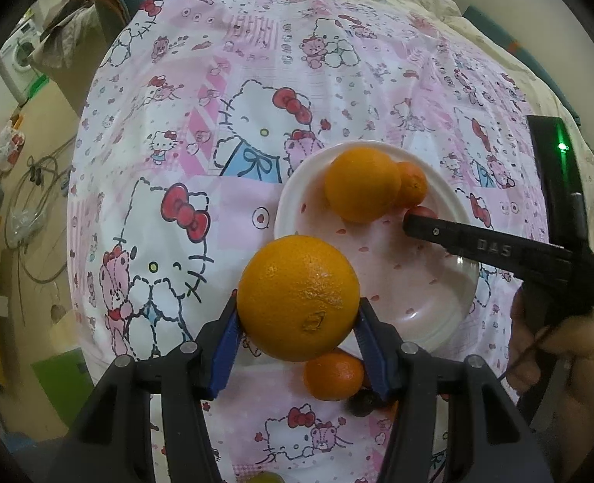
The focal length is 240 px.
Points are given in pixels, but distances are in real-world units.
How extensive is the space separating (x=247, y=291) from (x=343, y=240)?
4.77 inches

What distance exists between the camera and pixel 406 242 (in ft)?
0.686

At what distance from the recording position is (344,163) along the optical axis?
6.54 inches

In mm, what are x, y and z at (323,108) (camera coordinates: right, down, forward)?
(29, -145, 230)

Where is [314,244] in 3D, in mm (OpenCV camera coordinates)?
(8, 1, 105)

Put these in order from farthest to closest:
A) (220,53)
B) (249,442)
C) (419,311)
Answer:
(220,53)
(419,311)
(249,442)

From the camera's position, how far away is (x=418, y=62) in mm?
290

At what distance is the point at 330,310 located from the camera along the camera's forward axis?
0.095 m

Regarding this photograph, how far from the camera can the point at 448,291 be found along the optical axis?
18.9 cm

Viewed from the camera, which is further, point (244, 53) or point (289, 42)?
point (289, 42)

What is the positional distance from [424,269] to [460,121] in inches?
9.86

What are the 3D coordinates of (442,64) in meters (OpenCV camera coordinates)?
(0.284, -0.347, 0.301)

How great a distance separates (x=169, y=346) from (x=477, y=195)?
35.8 cm

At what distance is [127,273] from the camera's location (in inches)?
5.48

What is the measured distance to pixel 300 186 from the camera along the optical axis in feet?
0.615

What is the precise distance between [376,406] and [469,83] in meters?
0.578

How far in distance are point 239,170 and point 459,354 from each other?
0.908ft

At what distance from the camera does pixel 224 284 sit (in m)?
0.160

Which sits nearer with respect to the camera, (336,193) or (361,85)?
(336,193)

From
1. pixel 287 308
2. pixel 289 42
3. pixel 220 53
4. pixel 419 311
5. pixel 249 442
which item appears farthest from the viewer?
pixel 289 42

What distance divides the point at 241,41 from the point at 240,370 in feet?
1.224

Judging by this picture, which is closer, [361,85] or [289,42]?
[361,85]

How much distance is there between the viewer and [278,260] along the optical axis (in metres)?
0.097
